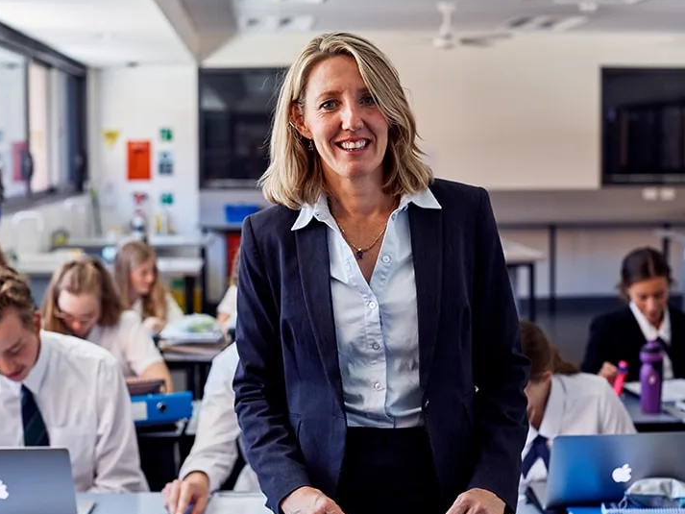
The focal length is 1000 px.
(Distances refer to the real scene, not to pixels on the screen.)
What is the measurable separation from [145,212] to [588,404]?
25.0 ft

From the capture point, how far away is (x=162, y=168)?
9972 millimetres

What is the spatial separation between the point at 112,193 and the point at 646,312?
22.2 feet

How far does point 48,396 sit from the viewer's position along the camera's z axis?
2.72 m

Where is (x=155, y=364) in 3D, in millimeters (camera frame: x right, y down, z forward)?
(-737, 423, 3946)

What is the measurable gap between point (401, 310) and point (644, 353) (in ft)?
7.10

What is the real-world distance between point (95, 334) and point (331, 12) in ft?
15.9

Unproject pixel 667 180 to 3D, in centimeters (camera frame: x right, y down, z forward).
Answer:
(334, -79, 1026)

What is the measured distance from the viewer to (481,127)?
10097 millimetres

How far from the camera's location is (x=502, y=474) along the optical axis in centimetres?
159

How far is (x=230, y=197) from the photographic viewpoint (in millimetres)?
10026

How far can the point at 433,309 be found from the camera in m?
1.55

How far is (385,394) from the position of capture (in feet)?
5.10

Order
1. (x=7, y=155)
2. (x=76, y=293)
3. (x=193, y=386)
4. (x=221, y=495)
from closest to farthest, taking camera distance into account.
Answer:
(x=221, y=495) < (x=76, y=293) < (x=193, y=386) < (x=7, y=155)

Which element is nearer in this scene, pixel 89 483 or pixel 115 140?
pixel 89 483

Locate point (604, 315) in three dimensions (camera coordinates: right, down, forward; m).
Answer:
(1.12, 0.25, 4.28)

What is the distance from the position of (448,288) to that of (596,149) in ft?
29.5

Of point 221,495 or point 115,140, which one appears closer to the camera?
point 221,495

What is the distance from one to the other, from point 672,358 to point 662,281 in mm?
334

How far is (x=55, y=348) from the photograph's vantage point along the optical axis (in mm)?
2761

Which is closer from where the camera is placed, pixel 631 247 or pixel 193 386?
pixel 193 386

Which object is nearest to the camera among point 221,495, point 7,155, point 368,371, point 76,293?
point 368,371

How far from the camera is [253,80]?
32.9ft
